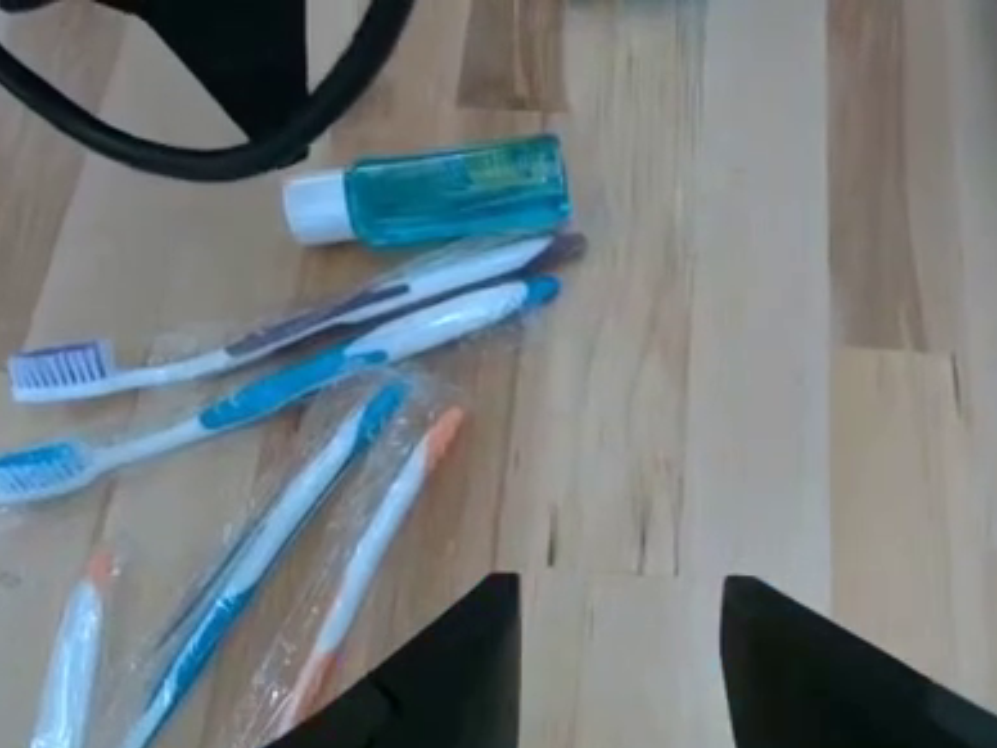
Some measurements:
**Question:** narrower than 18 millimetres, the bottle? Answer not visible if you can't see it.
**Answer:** no

